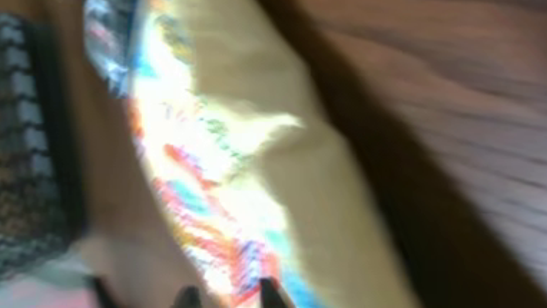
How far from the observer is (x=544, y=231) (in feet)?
0.380

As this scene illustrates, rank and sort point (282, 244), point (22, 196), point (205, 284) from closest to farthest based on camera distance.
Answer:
1. point (282, 244)
2. point (205, 284)
3. point (22, 196)

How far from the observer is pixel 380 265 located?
13.5cm

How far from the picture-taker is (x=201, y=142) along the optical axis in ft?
0.555

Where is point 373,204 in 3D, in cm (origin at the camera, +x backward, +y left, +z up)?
(-14.7, -3.0, -1.5)

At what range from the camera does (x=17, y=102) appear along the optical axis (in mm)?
547

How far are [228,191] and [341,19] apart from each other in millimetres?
68

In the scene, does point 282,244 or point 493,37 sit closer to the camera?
point 493,37

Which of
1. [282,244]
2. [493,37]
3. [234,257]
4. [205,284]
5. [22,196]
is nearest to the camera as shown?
[493,37]

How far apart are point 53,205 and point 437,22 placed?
0.598m

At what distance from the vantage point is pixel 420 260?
0.492 ft

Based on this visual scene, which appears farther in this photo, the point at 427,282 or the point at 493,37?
the point at 427,282

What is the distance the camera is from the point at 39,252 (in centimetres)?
60.5

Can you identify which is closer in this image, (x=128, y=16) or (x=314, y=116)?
(x=314, y=116)

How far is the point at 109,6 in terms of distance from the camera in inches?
10.71

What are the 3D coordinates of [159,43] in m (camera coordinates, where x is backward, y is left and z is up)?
(-0.175, 0.044, 0.043)

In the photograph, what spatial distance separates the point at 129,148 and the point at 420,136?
30.5 cm

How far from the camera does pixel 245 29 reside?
164mm

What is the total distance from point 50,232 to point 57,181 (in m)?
0.074

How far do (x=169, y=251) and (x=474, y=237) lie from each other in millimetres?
276

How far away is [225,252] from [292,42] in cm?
8.3

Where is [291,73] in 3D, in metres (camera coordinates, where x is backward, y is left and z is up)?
(-0.160, -0.006, 0.027)

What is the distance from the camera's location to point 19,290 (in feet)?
3.337
